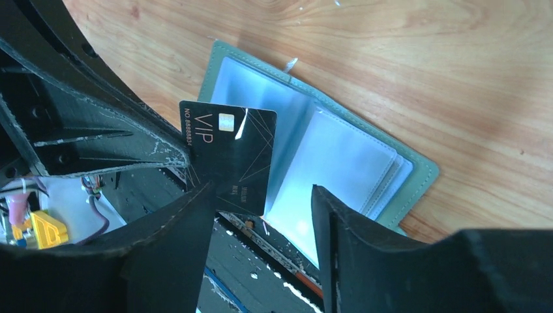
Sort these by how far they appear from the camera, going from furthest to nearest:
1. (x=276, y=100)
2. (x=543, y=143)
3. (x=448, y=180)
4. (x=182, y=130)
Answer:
(x=276, y=100) > (x=182, y=130) > (x=448, y=180) > (x=543, y=143)

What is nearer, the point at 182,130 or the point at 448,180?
the point at 448,180

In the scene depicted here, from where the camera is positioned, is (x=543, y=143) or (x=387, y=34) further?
(x=387, y=34)

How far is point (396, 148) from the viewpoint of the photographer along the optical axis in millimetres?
149

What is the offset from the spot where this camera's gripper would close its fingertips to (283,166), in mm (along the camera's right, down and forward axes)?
(12, -10, 41)

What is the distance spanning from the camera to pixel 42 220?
613 millimetres

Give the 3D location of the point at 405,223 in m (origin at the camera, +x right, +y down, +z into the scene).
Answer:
(0.074, 0.039, 0.156)

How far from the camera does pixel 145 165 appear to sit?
16.8cm

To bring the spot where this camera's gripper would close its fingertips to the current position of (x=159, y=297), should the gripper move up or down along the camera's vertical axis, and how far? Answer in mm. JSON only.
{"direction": "down", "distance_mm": 22}

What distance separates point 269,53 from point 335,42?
0.164 ft

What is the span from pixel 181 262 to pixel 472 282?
8.6 centimetres

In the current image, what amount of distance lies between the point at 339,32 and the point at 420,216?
113mm

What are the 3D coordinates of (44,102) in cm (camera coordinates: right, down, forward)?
(-12.2, -2.8, 14.7)

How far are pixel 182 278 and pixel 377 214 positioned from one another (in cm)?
10.9

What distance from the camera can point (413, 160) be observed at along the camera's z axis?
0.146 meters

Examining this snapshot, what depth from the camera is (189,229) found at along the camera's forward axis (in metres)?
0.104

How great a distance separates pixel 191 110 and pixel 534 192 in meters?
0.166

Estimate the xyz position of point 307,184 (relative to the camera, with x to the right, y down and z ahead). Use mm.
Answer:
(22, 19, 180)

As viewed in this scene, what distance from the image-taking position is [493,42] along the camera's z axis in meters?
0.120

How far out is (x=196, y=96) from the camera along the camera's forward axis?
0.253 metres

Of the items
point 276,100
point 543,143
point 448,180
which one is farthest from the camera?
point 276,100

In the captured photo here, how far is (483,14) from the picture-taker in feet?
0.397

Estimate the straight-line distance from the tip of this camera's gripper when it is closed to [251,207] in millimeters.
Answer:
37

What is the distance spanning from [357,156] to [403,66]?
5.3cm

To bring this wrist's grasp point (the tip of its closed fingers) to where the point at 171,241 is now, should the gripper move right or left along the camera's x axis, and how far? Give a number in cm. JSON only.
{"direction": "left", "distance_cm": 2.6}

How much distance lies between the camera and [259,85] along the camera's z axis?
0.182m
